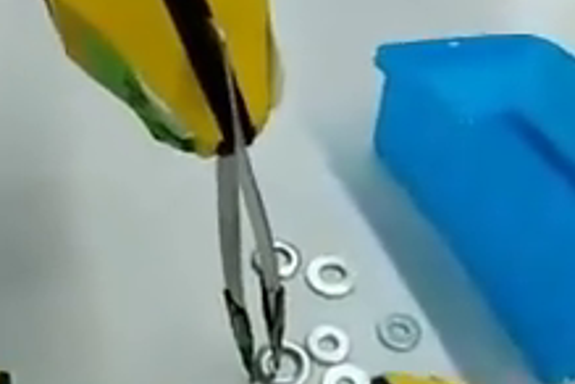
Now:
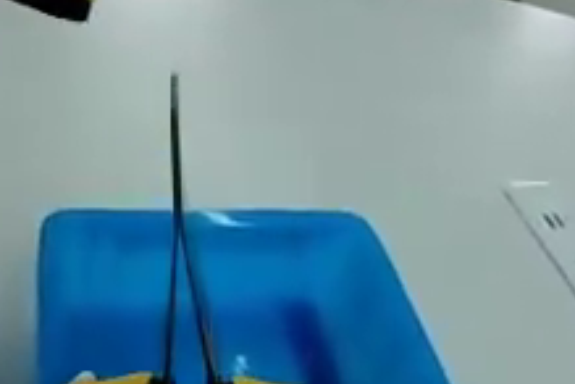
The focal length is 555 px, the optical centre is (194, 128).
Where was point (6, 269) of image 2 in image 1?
[310, 126]
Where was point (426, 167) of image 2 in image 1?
hidden
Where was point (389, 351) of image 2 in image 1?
out of view
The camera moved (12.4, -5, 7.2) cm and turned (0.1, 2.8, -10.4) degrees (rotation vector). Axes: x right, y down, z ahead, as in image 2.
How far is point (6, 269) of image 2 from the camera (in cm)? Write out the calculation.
Same point in image 1: (310, 126)
Lens distortion: too large to triangulate
Depth by eye ≈ 21.8 cm
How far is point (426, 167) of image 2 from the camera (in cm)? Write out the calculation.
Same point in image 1: hidden, so can't triangulate
Depth by eye ≈ 33.5 cm
